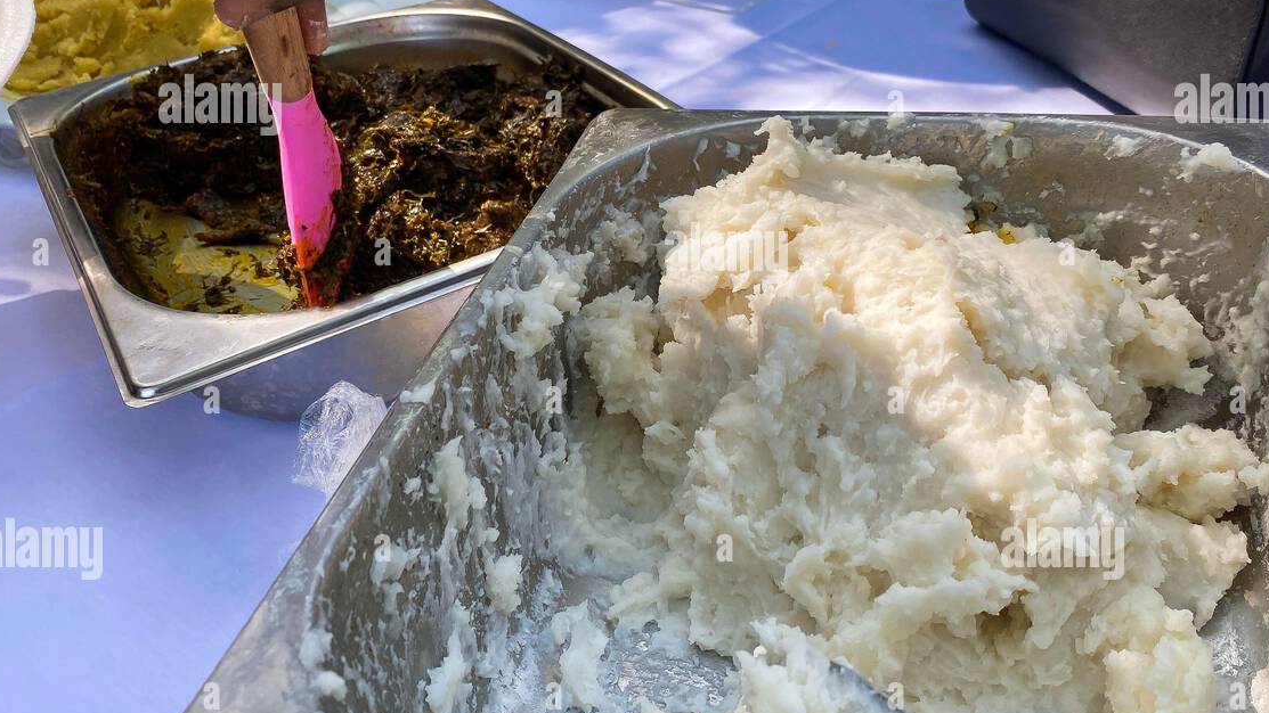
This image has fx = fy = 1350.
Q1. Is the stainless steel serving tray at (322, 333) or is the yellow mashed food at (116, 26) the farther one from the camera? Return JSON.
A1. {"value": "yellow mashed food"}

Q2. How far does the dark green cooked leafy dish lie from the point of view of this shot in cm? Roughly is fine. Return JSON.
A2. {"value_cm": 71}

Q3. Straight-line distance, the yellow mashed food at (116, 26) to the dark green cooked leafy dish at (391, 172) in cm? Roughly is fine. Return JSON.
A3. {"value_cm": 28}

Q4. How far from the camera would you say the surface at (815, 710) is in cm? Roughly is fine. Return JSON.
A4. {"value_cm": 44}

Q5. Report the depth value at the surface at (107, 481). Give it in cm. Roughly is fine. Return JSON.
A5. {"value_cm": 61}

Q6. Is the surface at (1101, 183) in excess of 100 centimeters from the lens? Return JSON.
A6. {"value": false}

Q7. How far off is the surface at (1009, 318) from whoever took this picture in cm? Roughly is fine. Return JSON.
A7. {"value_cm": 55}

